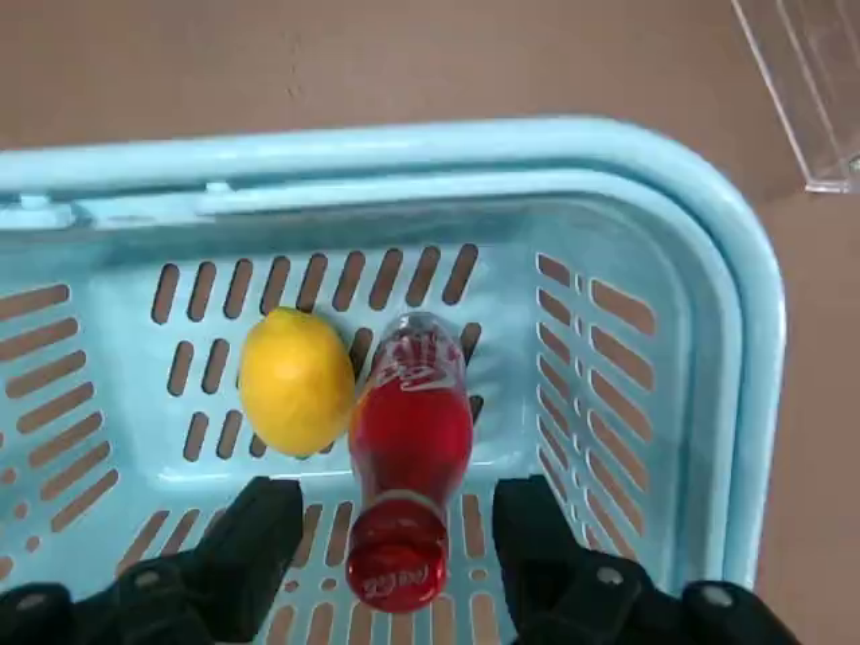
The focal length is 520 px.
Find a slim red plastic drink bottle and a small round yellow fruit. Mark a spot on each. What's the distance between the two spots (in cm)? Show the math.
Slim red plastic drink bottle: at (407, 450), depth ≈ 18.3 cm
Small round yellow fruit: at (296, 380), depth ≈ 26.3 cm
Gap in the image plane ≈ 6.3 cm
Depth gap = 26.3 - 18.3 = 8.0 cm
Straight-line distance = sqrt(gap in the image plane^2 + depth gap^2) = sqrt(6.3^2 + 8.0^2) = 10.2 cm
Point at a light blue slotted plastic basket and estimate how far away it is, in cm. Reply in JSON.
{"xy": [699, 309], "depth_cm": 13.8}
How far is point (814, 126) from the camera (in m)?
0.28
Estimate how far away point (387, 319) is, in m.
0.31
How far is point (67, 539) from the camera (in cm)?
27.3
